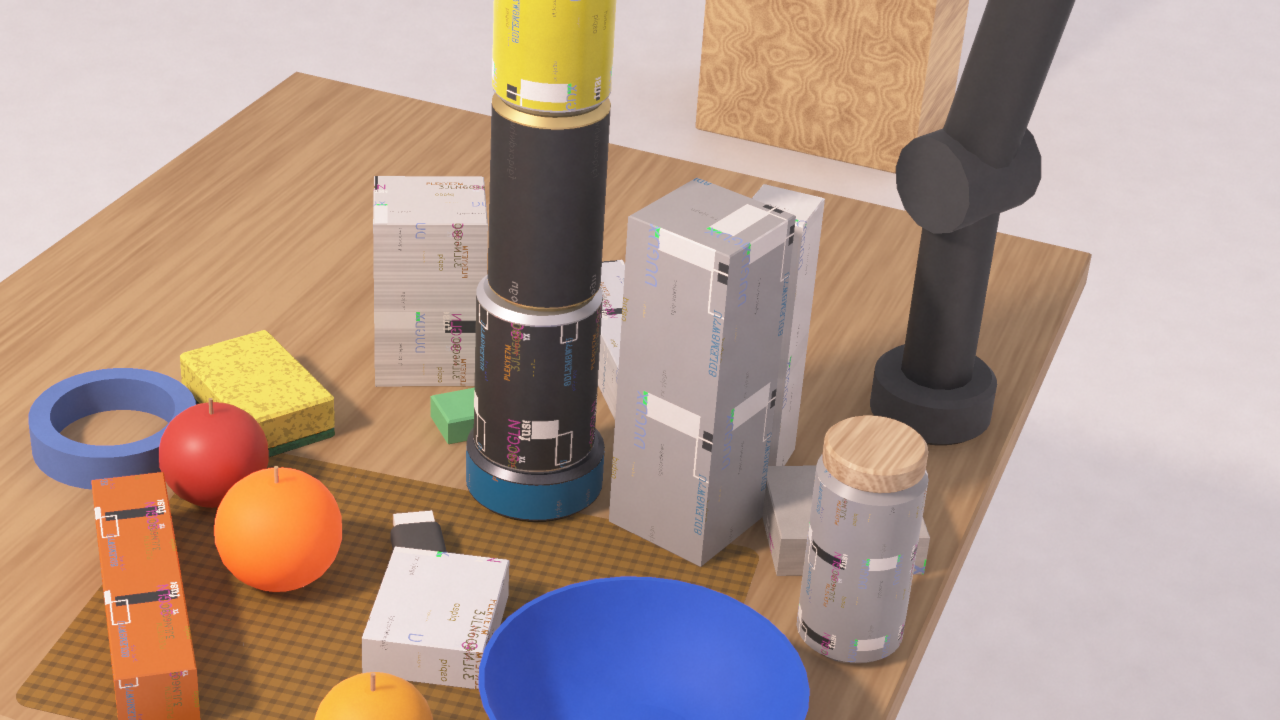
nearer of the box located at column 698, row 367 and the spot at column 818, row 12 ... the box located at column 698, row 367
more remote of the spot at column 490, row 681 and the spot at column 900, row 181 ... the spot at column 900, row 181
camera-to-spot at column 32, row 394 distance ... 1325 mm
the can located at column 535, row 382 depth from viewpoint ... 1182 mm
the spot at column 340, row 539 distance to camera ... 1162 mm
distance camera to the spot at column 635, row 656 ... 1112 mm
